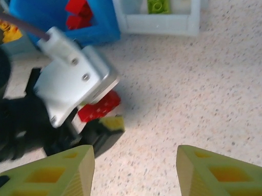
In image space, the end effector points at the white tray located at x=157, y=24 after moving up.
In image space, the end effector points at the blue bin located at x=50, y=1 after moving up.
Moving straight along its axis, the tool tip reaches the level of the white tray located at x=157, y=24 after 22 centimeters.
The off-center distance of the white tray located at x=157, y=24 from the gripper centerline is 3 centimeters right.
Taken left-right from the claw, the blue bin located at x=50, y=1 is located 15 centimeters left.
The approach depth from the fingertips to the blue bin located at x=50, y=1 is about 33 centimeters.
